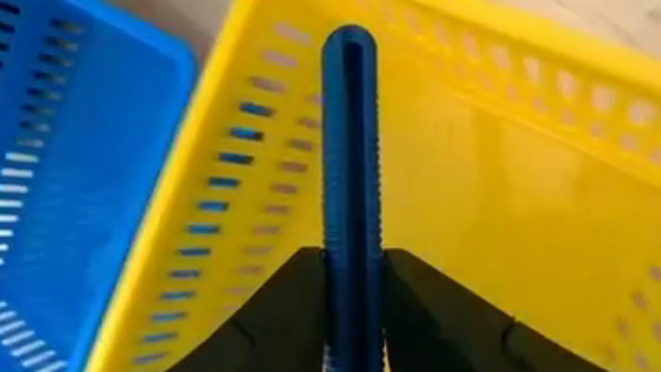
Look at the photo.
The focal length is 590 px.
depth reading for the surface at <102, 103>: 22 cm
the surface at <625, 320> camera distance: 14 cm
depth reading for the surface at <55, 174>: 24 cm
straight-line distance the surface at <454, 144> to the surface at <629, 217>: 5 cm
estimated 3D distance, the surface at <625, 320> to the surface at <159, 108>: 16 cm
